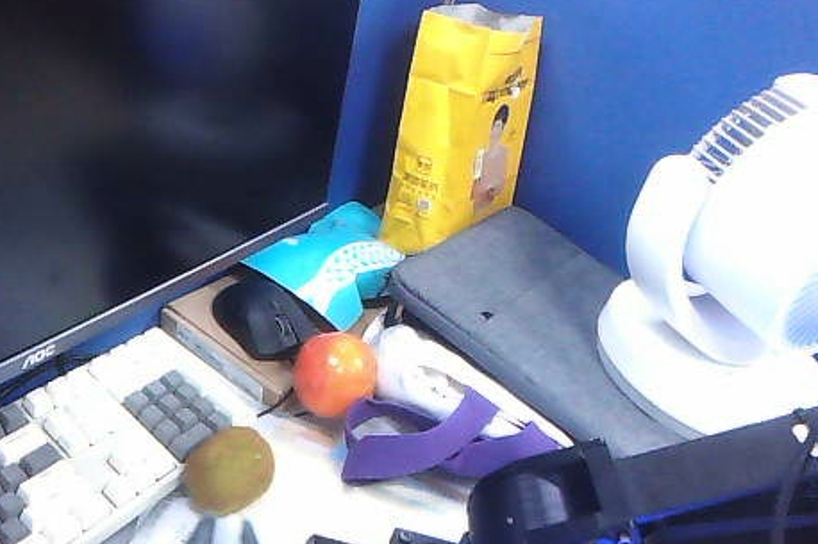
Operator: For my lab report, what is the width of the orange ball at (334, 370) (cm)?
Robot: About 7.1 cm.
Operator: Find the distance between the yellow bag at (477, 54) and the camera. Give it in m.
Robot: About 0.838 m.
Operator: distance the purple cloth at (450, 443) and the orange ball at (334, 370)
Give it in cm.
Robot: About 11.7 cm.
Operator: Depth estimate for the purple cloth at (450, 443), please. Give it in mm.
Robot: About 651 mm.
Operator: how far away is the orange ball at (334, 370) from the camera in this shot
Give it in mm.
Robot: About 708 mm.
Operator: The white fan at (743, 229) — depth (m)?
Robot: About 0.637 m.
